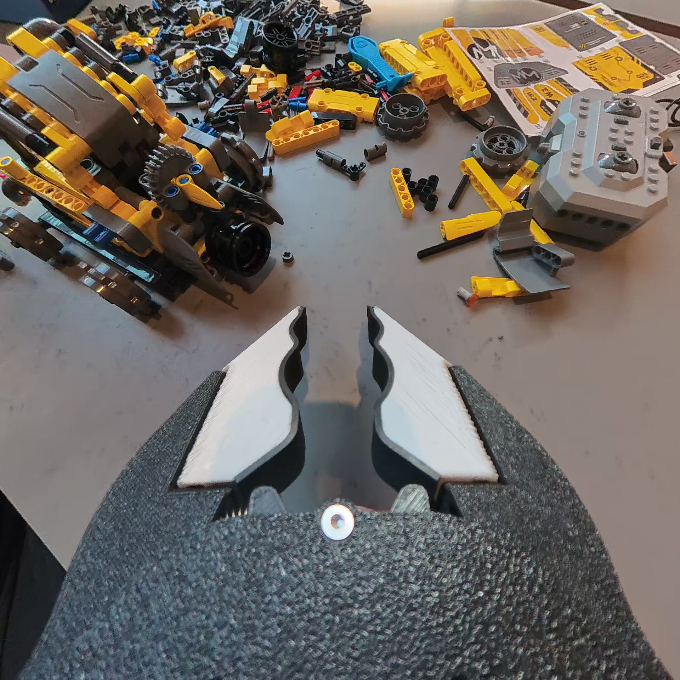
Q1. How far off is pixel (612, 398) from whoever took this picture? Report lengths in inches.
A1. Approximately 6 in.

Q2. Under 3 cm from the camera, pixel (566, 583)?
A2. No.

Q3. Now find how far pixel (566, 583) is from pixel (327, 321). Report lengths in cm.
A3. Approximately 14 cm.

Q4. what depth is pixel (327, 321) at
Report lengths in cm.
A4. Approximately 17 cm.

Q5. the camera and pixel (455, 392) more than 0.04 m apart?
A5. Yes.

